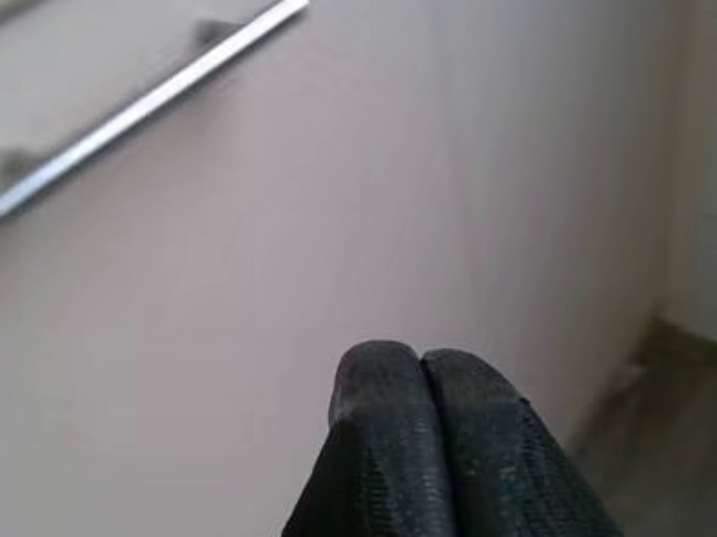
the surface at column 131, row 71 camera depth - 0.278 m
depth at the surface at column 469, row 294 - 0.569 m
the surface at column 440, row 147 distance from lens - 0.472 m
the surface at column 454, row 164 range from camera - 0.492 m
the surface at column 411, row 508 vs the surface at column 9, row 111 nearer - the surface at column 411, row 508
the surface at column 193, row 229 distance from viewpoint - 0.330 m
